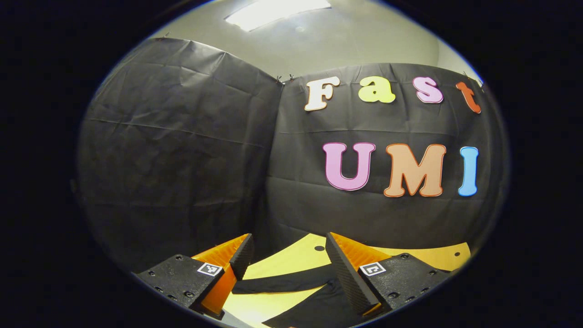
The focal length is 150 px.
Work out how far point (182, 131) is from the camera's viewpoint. Point (182, 131) sits about 52 cm away.
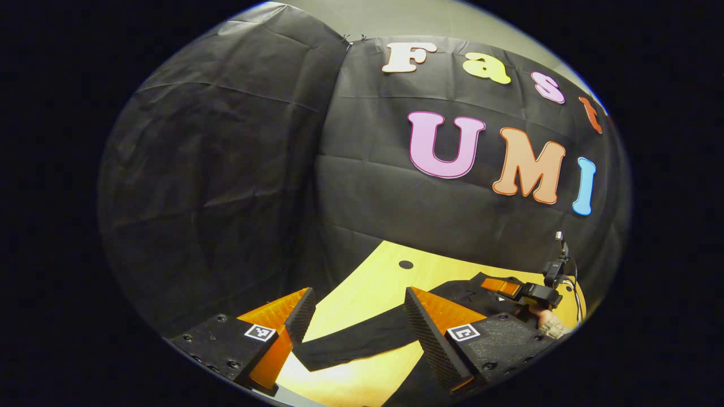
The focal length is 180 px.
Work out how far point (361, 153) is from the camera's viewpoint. Point (361, 153) sits about 81 cm away.
